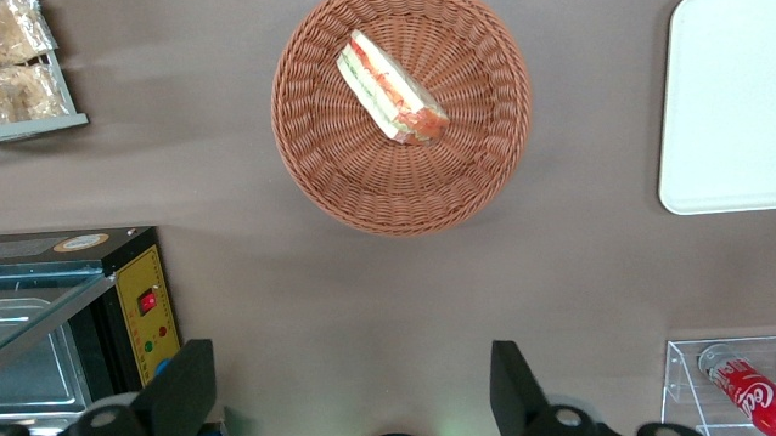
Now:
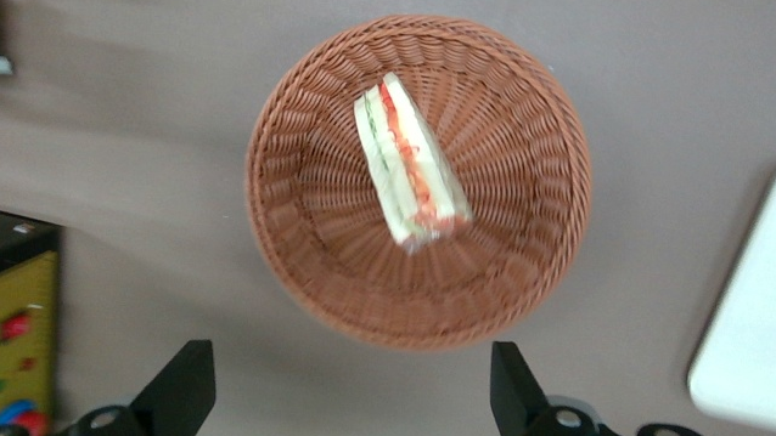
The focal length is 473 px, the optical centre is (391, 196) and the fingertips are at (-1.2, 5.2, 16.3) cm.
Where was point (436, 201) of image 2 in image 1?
[409, 102]
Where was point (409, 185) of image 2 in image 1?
[388, 99]
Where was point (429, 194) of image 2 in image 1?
[403, 99]
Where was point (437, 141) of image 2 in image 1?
[404, 69]
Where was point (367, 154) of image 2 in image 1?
[355, 91]
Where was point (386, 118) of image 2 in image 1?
[360, 62]
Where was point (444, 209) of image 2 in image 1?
[416, 105]
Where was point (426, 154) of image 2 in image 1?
[394, 75]
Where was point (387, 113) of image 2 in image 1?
[360, 58]
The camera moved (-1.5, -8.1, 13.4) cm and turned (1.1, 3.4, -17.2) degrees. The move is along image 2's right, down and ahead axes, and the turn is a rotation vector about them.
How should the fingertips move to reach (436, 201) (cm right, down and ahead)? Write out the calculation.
Match in image 1: (409, 102)
Lens distortion: small
With the camera's turn undone = (409, 102) rotated by (-1.1, -3.4, 17.2) degrees = (407, 117)
Shift in y = 117 - 201 = -84 px
Pixels from centre = 117 - 196 = -79 px
Depth = (focal length * move down - pixels from centre * move ahead) / shift = (473 * (-8.1) - (-79) * 13.4) / (-84) = (-3831.3 - (-1058.6)) / (-84) = -2772.7 / (-84) = 33.0 cm
Right of the camera = (x - centre x) * depth / focal length = (436 - 391) * 33.0 / 473 = 3.1 cm
Down from the camera = (y - centre y) * depth / focal length = (201 - 196) * 33.0 / 473 = 0.3 cm
From the fingertips = (right, down, depth) - fingertips = (3.1, 0.3, 33.0) - (-1.2, 5.2, 16.3) = (4.3, -4.9, 16.7) cm
Would the fingertips close on that exact spot? no
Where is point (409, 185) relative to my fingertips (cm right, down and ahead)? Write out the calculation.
Match in image 1: (388, 99)
Lens distortion: small
With the camera's turn undone = (388, 99) rotated by (-1.1, -3.4, 17.2) degrees = (388, 108)
Shift in y = 108 - 185 = -77 px
Pixels from centre = 108 - 196 = -88 px
Depth = (focal length * move down - pixels from centre * move ahead) / shift = (473 * (-8.1) - (-88) * 13.4) / (-77) = (-3831.3 - (-1179.2)) / (-77) = -2652.1 / (-77) = 34.4 cm
Right of the camera = (x - centre x) * depth / focal length = (409 - 391) * 34.4 / 473 = 1.3 cm
Down from the camera = (y - centre y) * depth / focal length = (185 - 196) * 34.4 / 473 = -0.8 cm
From the fingertips = (right, down, depth) - fingertips = (1.3, -0.8, 34.4) - (-1.2, 5.2, 16.3) = (2.5, -6.0, 18.1) cm
Would the fingertips close on that exact spot? no
